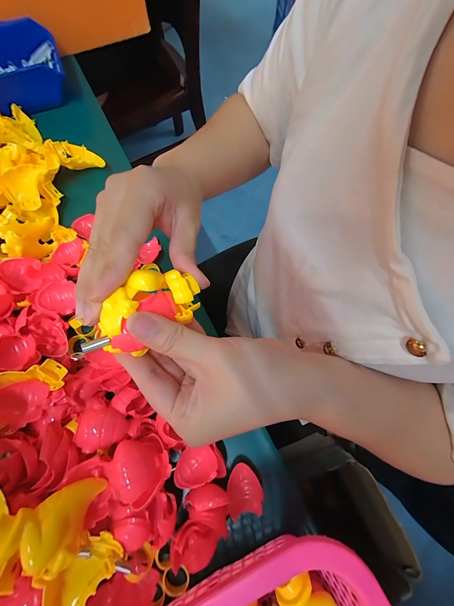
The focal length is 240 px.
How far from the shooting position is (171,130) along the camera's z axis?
1347 millimetres

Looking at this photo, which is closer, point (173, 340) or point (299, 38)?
point (173, 340)

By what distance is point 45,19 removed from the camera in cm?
49.1

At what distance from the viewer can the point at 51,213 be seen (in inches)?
13.50

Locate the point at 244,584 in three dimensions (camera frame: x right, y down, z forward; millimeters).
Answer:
(12, 193, 166)

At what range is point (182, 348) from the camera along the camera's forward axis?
0.460 feet

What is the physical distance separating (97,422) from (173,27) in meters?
1.278

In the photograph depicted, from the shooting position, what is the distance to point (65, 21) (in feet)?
1.678

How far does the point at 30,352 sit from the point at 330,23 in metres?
0.385

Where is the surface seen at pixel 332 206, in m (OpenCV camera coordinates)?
(0.079, -0.072, 0.180)

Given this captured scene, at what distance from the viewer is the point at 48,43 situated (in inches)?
15.18

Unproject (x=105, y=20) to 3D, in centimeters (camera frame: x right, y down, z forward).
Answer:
(-27.9, -65.1, 55.7)

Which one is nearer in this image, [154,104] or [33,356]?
[33,356]

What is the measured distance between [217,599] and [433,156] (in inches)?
11.75

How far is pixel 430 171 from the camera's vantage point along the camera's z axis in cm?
12.6

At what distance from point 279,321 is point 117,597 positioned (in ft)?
1.003

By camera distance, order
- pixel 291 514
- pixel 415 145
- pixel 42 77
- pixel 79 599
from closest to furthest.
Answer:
pixel 415 145 < pixel 79 599 < pixel 291 514 < pixel 42 77

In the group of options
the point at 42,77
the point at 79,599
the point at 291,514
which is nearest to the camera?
the point at 79,599

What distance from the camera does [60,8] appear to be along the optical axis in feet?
1.572

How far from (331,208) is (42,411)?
306mm

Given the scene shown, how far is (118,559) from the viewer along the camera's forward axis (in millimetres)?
198

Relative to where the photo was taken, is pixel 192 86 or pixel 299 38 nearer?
pixel 299 38

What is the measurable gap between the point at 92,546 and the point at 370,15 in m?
0.433
